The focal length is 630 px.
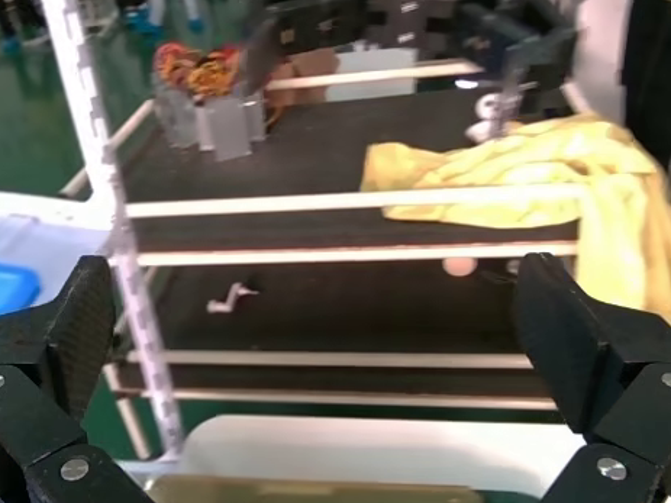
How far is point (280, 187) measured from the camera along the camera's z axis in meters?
1.32

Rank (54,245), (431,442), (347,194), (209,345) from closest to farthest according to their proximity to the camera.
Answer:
(54,245) → (431,442) → (347,194) → (209,345)

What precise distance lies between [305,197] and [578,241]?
583mm

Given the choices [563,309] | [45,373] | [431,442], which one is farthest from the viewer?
[431,442]

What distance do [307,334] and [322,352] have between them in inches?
2.97

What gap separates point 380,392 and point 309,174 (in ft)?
1.61

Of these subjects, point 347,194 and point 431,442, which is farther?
point 347,194

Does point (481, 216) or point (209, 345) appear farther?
point (209, 345)

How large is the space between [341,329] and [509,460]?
80.3 cm

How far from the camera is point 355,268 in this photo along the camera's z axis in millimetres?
1744

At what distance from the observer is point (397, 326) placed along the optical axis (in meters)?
1.54

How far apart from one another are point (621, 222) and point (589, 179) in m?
0.15

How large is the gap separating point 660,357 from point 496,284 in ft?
5.28

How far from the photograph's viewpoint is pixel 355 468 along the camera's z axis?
0.75 meters

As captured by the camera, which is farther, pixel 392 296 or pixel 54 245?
pixel 392 296

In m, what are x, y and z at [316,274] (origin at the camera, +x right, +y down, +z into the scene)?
(-0.056, 0.063, 1.715)

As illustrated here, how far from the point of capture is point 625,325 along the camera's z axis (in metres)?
0.13

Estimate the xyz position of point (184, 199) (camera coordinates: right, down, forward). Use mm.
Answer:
(-322, -111, 1313)

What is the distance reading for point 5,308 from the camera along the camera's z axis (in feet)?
1.57

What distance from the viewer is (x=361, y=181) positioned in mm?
1323

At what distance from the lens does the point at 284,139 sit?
1.54 m

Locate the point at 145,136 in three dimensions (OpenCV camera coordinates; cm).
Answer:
(-49.8, -29.9, 160.3)

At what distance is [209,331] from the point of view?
1.52 meters
